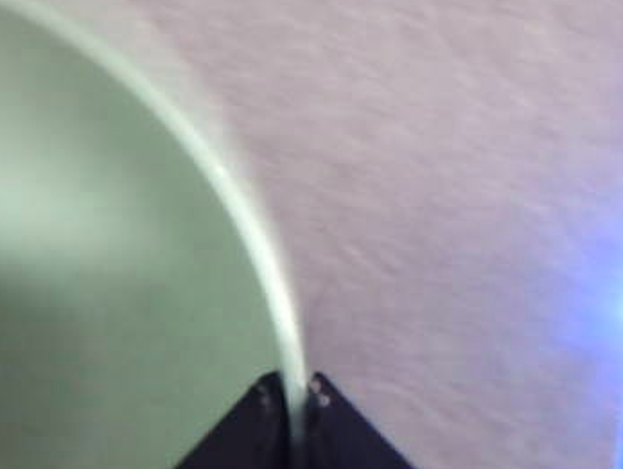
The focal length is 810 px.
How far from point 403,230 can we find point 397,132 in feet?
0.105

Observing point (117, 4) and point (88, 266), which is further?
point (117, 4)

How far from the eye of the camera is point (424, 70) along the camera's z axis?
0.869 ft

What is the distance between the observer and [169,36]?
256mm

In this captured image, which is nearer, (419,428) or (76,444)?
(76,444)

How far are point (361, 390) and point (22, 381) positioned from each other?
114mm

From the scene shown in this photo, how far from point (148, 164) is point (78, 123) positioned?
0.015 m

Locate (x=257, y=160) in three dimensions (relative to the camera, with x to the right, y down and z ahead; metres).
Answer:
(-0.017, -0.023, 0.254)

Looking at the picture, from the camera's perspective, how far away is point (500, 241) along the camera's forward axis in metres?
0.260

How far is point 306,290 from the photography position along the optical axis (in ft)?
0.824

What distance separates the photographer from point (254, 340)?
149 mm

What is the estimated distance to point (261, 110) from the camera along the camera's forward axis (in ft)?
0.842

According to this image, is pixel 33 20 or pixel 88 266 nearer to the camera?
pixel 33 20

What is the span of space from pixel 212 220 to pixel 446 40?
0.145 m

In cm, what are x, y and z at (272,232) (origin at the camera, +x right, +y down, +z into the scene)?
(-1.2, -0.1, 25.2)

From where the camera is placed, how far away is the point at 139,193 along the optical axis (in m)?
0.153

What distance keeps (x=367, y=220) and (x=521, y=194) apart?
0.167 feet

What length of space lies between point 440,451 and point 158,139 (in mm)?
147

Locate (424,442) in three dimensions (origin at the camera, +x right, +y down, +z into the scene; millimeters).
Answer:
(34, 64, 249)

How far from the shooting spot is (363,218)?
256 millimetres

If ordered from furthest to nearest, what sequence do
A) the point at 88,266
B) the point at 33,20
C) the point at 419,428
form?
the point at 419,428
the point at 88,266
the point at 33,20

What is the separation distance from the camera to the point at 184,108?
0.829 feet

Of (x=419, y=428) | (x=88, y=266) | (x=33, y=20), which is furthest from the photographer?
(x=419, y=428)
